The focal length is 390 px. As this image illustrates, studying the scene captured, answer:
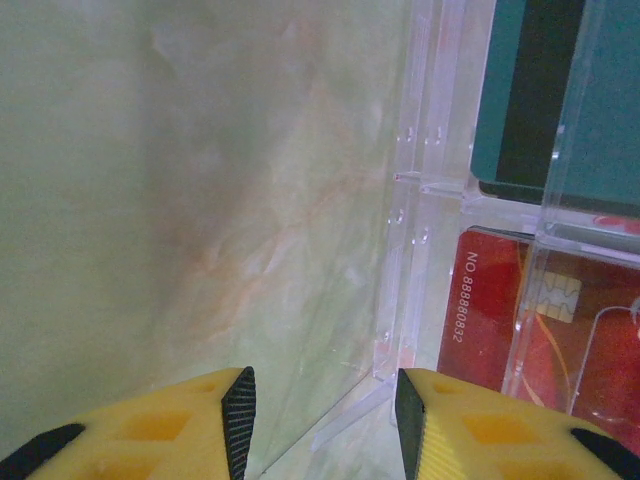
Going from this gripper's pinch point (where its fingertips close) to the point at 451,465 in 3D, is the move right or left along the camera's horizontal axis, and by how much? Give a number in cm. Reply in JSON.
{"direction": "right", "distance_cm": 1.9}

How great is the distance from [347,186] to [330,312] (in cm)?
4.9

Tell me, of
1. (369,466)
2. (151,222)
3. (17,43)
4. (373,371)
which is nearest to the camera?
(17,43)

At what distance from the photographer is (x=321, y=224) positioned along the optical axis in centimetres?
13.5

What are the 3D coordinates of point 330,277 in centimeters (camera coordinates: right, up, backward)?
(0.4, -1.4, -14.7)

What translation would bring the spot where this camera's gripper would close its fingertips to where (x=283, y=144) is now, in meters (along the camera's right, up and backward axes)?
(-0.011, 0.057, -0.015)

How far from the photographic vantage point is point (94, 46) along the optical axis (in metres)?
0.067

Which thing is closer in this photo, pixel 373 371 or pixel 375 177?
pixel 375 177

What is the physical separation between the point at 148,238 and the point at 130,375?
0.031 meters

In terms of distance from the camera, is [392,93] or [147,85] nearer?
[147,85]

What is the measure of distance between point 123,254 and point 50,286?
0.014m

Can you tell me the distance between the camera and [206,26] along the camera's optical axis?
0.083 meters

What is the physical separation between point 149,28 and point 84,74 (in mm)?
16

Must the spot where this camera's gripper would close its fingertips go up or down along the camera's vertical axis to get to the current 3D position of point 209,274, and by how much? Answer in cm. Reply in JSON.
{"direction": "up", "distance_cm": 2.1}

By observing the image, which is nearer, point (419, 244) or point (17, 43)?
point (17, 43)

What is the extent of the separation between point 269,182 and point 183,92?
0.113 ft

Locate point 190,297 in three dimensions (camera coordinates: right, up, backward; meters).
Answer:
(-0.031, -0.014, -0.095)

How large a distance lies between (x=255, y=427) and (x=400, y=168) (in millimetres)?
120

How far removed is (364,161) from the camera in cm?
15.0

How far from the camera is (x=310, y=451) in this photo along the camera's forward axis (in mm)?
163

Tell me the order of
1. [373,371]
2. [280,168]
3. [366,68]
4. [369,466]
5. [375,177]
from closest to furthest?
[280,168] → [366,68] → [375,177] → [373,371] → [369,466]

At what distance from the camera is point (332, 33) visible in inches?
4.64

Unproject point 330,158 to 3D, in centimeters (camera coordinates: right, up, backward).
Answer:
(0.3, 2.7, -13.1)

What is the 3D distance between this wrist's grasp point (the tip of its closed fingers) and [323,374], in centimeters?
6.7

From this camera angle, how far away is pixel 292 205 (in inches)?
4.72

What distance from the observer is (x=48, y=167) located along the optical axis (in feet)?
0.212

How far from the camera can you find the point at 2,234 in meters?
0.061
